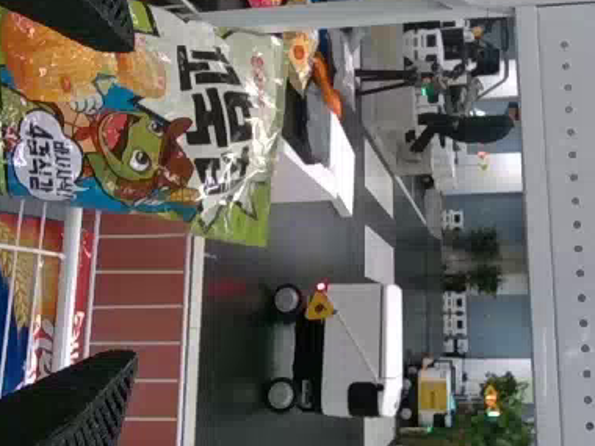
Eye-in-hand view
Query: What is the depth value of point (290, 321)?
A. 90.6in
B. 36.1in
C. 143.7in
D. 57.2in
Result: C
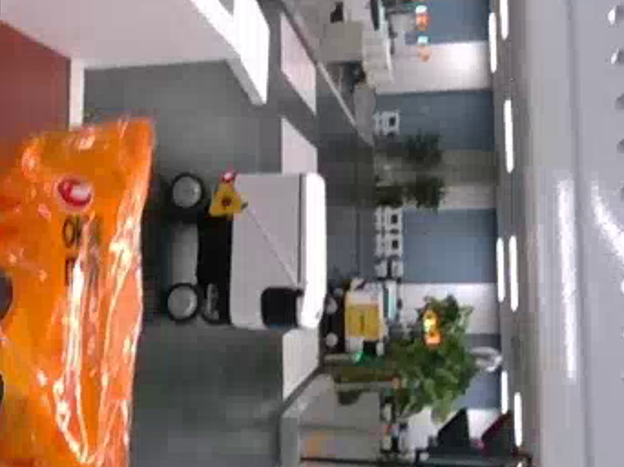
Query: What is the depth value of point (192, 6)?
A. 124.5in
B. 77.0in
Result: B
